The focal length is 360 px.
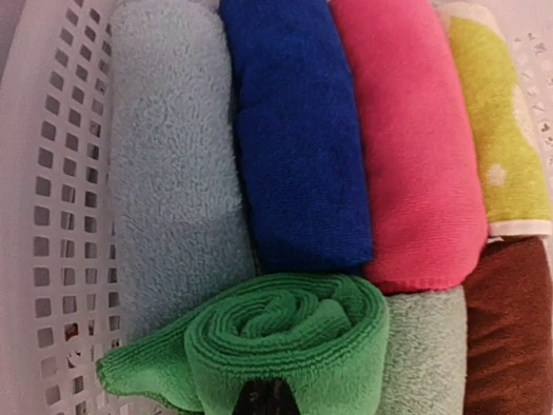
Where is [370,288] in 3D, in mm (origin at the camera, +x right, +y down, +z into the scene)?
(32, 27, 117)

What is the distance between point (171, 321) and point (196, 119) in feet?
0.257

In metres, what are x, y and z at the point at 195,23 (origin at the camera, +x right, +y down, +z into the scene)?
(-0.035, -0.081, 0.141)

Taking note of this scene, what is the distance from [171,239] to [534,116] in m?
0.184

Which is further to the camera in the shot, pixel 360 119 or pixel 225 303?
pixel 360 119

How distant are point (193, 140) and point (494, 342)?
15.5cm

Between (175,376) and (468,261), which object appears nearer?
(175,376)

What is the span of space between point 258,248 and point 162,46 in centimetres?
9.2

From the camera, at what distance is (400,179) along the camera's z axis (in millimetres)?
138

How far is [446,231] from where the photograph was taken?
13.4 centimetres

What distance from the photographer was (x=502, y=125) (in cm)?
14.6

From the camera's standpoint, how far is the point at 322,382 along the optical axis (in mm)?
93

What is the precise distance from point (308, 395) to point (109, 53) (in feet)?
0.528

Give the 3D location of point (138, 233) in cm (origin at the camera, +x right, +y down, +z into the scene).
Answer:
(-5.2, 1.0, 12.9)

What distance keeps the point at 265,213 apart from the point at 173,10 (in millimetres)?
98

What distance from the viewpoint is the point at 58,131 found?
12.7 centimetres

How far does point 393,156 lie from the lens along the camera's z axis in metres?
0.141

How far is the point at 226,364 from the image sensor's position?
94 mm

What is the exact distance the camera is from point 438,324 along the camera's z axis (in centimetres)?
12.9

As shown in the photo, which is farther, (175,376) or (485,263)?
(485,263)

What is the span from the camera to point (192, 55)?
140 millimetres
